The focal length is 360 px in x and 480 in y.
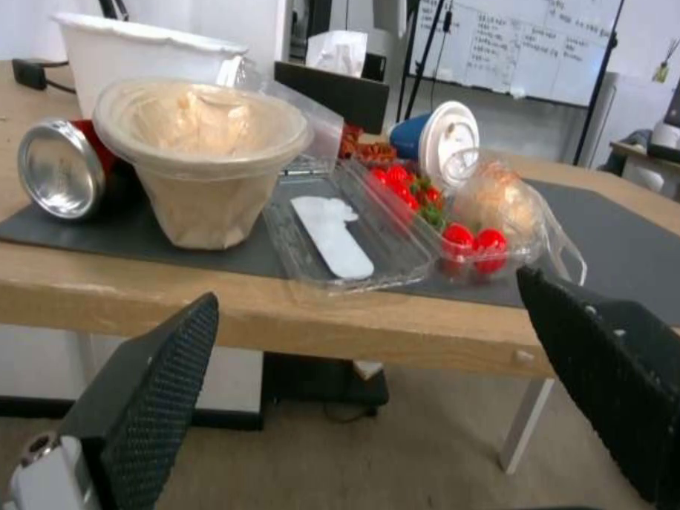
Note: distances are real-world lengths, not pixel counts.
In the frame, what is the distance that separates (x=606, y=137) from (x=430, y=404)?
261.6cm

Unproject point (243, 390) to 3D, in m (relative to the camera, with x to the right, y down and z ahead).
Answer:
(-0.273, 0.291, 1.026)

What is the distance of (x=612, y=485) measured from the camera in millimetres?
1156

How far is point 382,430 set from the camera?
45.78 inches

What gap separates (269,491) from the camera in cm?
94.0

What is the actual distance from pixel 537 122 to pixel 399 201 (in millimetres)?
3319

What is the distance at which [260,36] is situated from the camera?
0.710m

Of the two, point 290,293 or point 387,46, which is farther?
point 387,46

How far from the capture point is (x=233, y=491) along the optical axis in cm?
91.9

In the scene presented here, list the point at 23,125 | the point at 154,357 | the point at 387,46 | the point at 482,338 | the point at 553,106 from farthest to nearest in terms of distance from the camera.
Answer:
the point at 553,106 → the point at 387,46 → the point at 23,125 → the point at 482,338 → the point at 154,357

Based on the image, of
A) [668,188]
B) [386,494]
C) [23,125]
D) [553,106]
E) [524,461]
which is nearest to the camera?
[23,125]

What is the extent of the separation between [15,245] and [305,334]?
17.9 cm

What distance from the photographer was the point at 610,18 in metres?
2.566

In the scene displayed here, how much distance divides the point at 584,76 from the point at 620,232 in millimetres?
2843

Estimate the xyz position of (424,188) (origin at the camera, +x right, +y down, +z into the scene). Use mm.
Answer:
(82, -48, 352)

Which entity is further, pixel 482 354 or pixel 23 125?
pixel 23 125

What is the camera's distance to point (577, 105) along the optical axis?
109.30 inches

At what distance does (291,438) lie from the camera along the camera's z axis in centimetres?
107.8

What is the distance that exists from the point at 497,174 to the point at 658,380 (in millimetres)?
304

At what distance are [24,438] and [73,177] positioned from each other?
1.047 m

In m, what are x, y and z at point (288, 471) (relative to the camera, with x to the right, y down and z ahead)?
(-0.142, 0.451, 0.995)

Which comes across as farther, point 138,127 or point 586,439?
point 586,439

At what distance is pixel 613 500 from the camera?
1.111 meters
